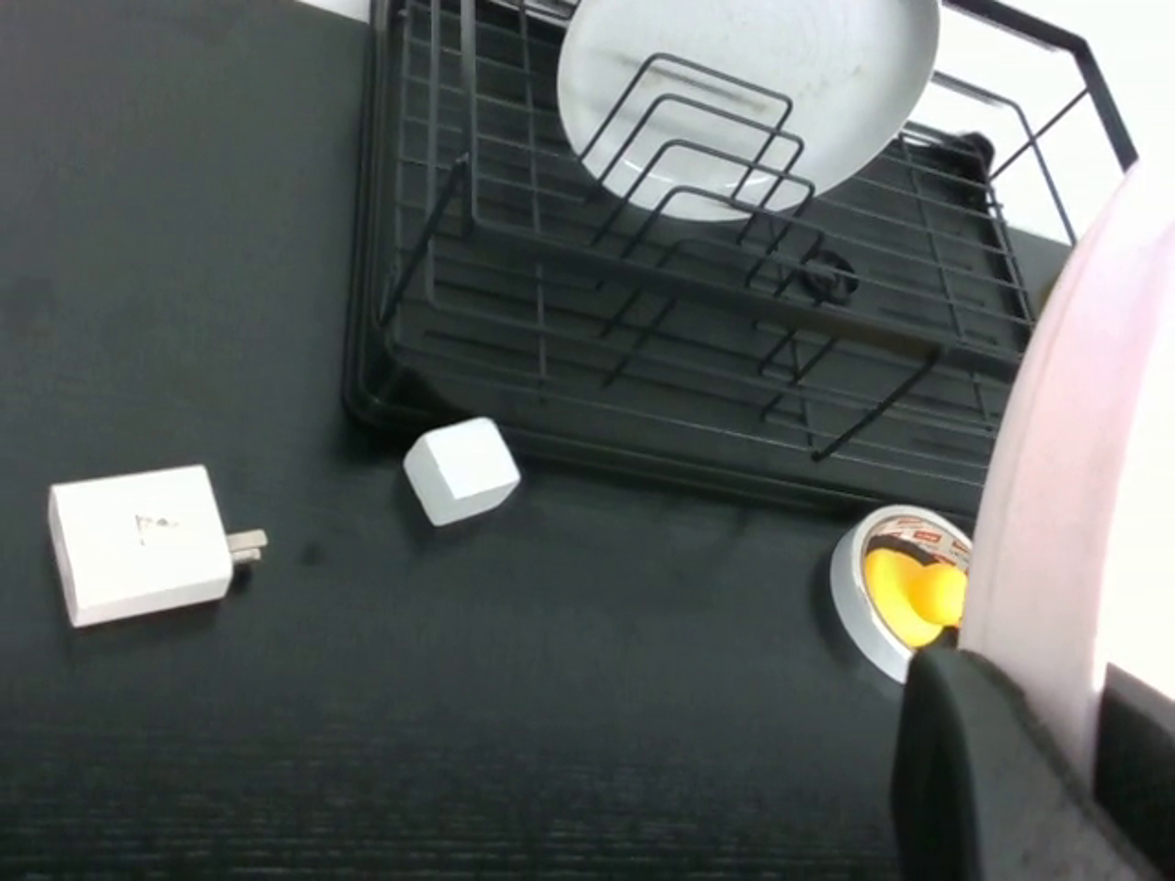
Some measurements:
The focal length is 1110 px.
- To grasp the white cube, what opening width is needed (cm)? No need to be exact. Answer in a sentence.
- A grasp on the white cube requires a jaw opening of about 4 centimetres.
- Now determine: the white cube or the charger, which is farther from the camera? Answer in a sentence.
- Checking the white cube against the charger, the farther from the camera turns out to be the white cube.
